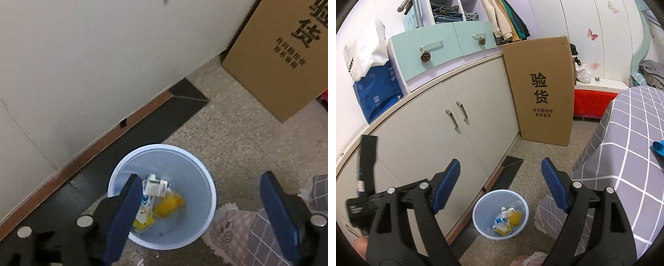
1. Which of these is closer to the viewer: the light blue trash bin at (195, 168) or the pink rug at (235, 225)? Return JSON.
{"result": "pink rug"}
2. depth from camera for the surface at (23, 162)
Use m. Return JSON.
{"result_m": 0.439}
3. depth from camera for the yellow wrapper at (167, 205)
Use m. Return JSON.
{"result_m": 0.628}
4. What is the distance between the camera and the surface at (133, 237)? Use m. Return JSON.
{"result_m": 0.428}
